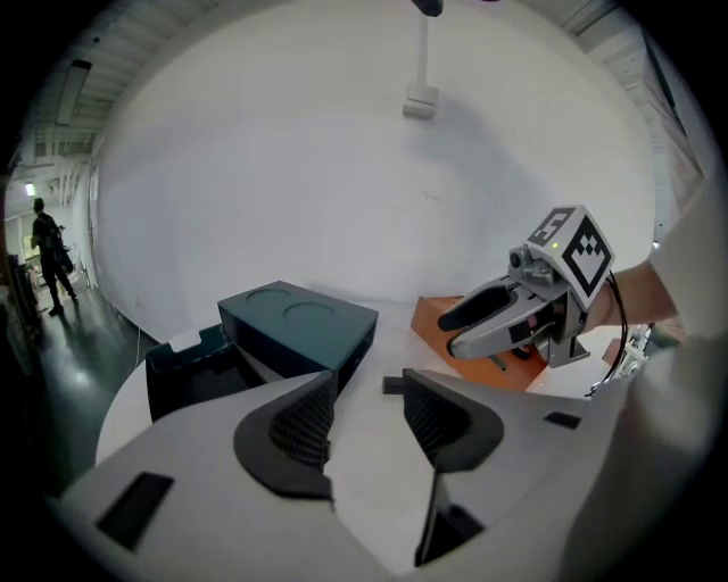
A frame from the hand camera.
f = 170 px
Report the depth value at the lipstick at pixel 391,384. About 21.1 cm.
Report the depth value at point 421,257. About 46.5 cm.
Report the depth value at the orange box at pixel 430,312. About 33.4 cm.
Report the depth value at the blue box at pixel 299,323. About 23.2 cm.
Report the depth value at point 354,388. About 21.9 cm.
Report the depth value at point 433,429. About 7.1 cm.
